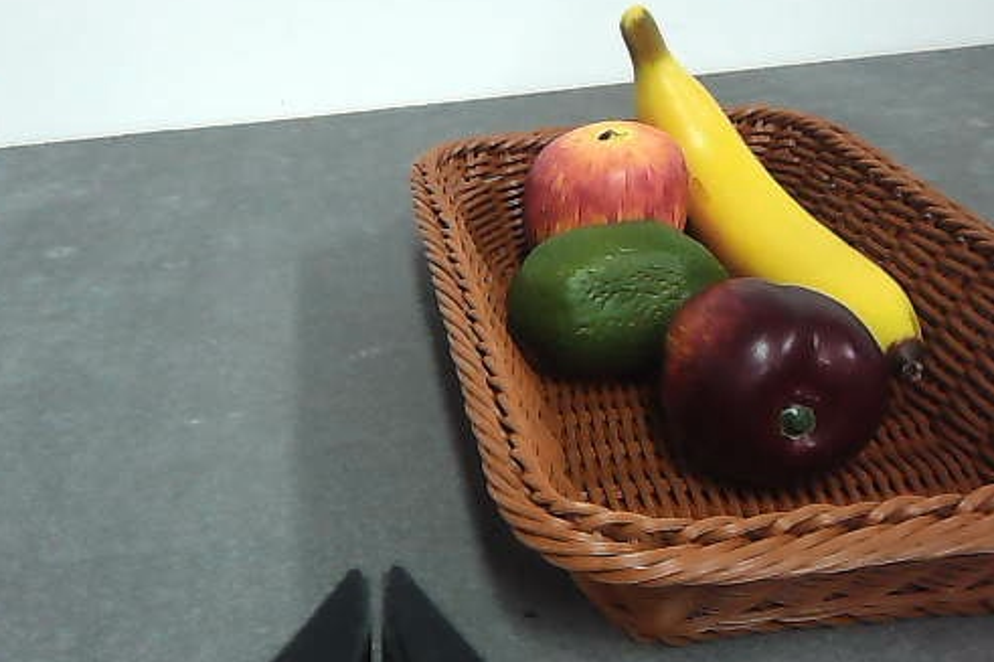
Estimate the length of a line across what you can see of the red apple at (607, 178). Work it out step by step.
True size ≈ 6.4 cm
Edges: (526, 187), (687, 171)
Apparent size = sqrt((687 - 526)^2 + (187 - 171)^2) = 162 px
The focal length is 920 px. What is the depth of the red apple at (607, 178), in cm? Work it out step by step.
Depth = focal length * true size / apparent size = 920 * 6.4 / 162 = 36.3 cm
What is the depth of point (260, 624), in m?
0.27
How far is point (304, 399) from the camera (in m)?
0.37
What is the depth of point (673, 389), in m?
0.29
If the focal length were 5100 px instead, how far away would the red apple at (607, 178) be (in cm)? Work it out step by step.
Depth = focal length * true size / apparent size = 5100 * 6.4 / 162 = 201.5 cm
